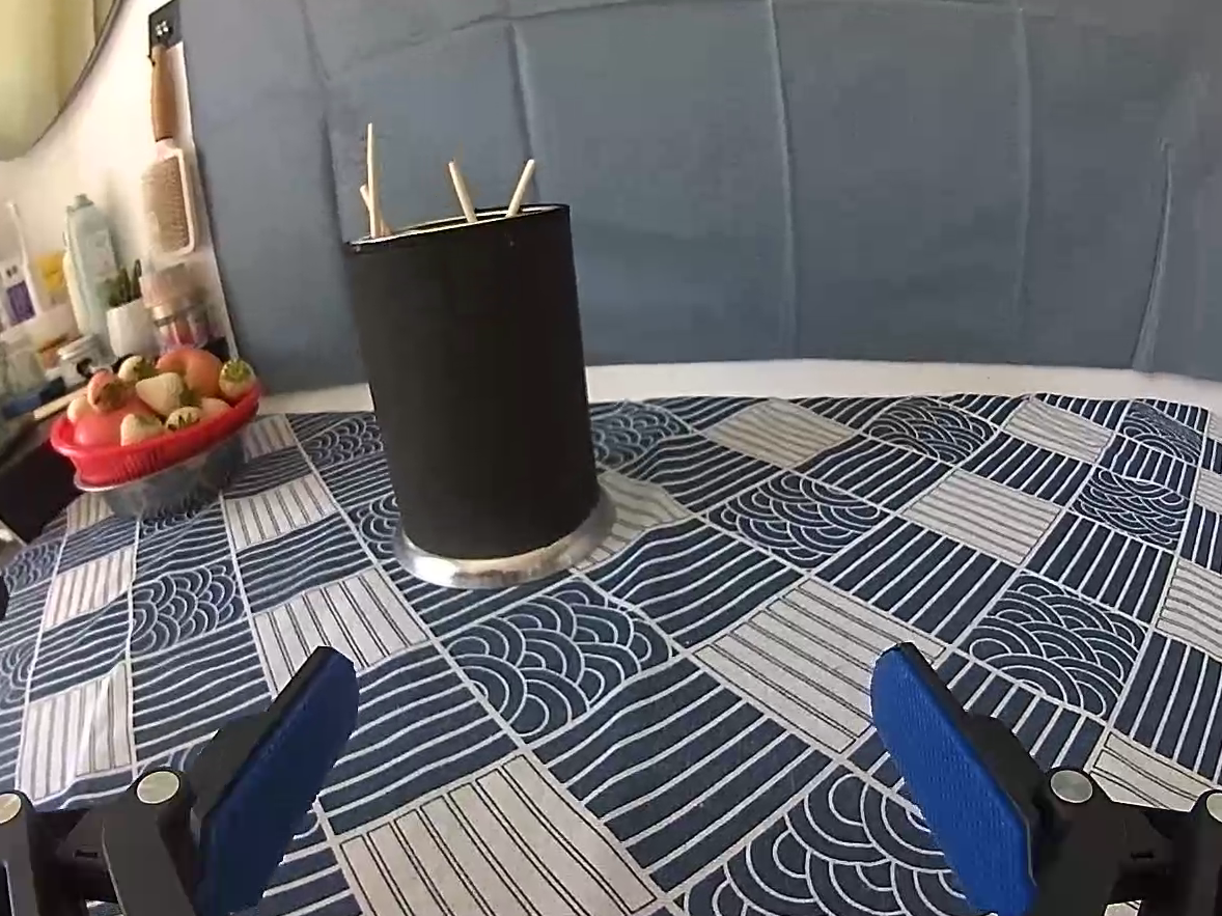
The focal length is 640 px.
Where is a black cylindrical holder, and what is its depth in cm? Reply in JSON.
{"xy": [466, 313], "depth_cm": 24.6}
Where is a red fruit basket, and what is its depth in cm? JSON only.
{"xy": [98, 468], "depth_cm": 33.0}
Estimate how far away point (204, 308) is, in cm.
58.6
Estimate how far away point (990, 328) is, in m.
0.46
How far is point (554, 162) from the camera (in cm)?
47.3
